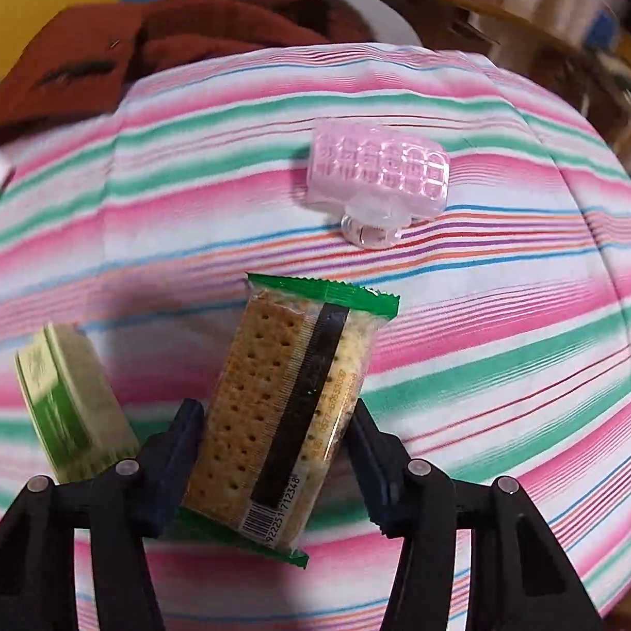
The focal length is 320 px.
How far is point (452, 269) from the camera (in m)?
0.14
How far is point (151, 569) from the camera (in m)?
0.11
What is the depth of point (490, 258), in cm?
13.6
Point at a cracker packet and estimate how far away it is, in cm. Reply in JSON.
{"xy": [288, 387], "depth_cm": 10.9}
